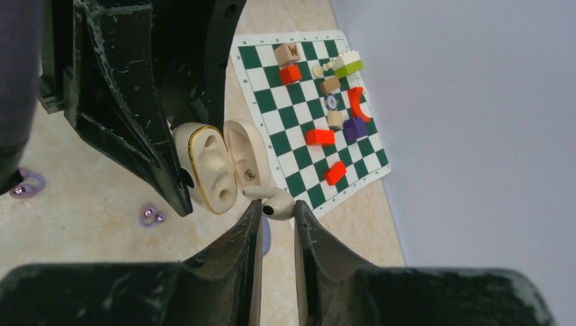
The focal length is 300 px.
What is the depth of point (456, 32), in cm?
52.2
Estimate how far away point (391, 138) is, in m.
0.664
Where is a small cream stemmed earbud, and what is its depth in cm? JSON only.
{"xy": [278, 204], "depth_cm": 14.4}
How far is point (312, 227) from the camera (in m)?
0.103
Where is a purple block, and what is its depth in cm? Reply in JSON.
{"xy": [354, 128], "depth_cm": 58.7}
